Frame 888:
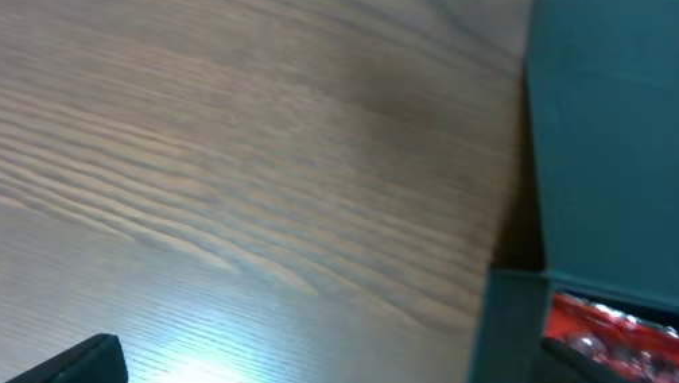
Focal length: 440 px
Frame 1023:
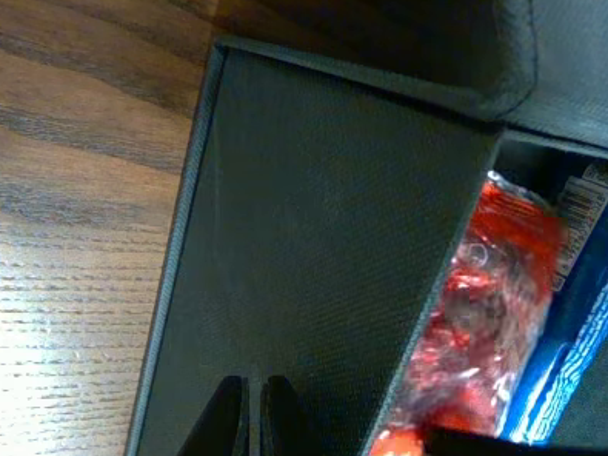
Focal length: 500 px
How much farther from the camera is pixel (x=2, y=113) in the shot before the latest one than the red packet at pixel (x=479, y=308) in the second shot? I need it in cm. 16
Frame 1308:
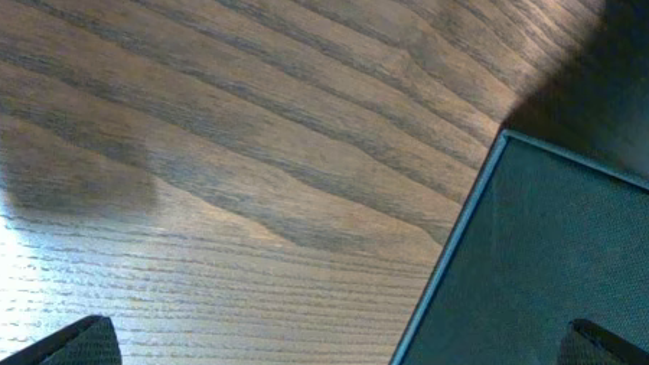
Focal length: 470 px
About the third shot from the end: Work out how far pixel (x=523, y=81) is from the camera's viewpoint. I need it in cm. 34
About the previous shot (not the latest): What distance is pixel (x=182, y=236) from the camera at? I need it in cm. 14
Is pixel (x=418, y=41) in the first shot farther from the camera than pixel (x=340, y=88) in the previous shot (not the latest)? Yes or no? yes
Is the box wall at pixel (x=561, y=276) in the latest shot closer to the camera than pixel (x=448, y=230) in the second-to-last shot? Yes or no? no
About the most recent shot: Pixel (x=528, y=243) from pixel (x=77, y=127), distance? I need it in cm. 14
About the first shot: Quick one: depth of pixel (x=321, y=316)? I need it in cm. 31
